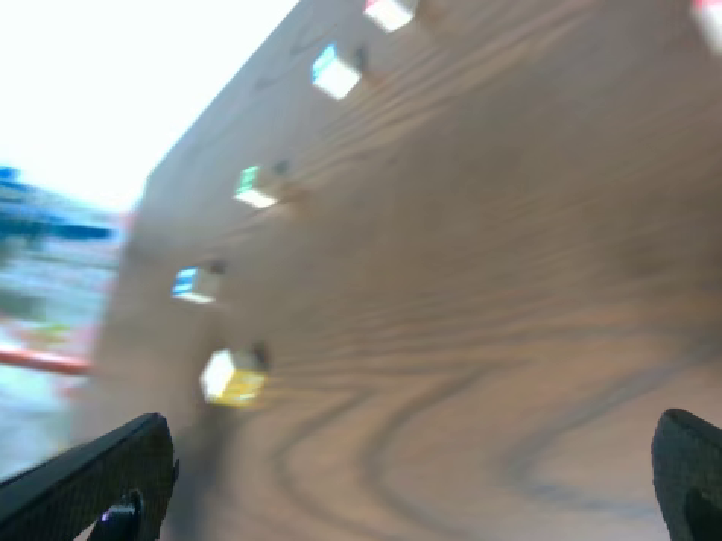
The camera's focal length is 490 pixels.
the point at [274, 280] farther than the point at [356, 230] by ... 8 cm
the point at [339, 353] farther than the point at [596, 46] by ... 9 cm
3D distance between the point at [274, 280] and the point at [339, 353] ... 13 cm
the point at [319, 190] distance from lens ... 42 cm
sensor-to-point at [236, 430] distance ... 40 cm
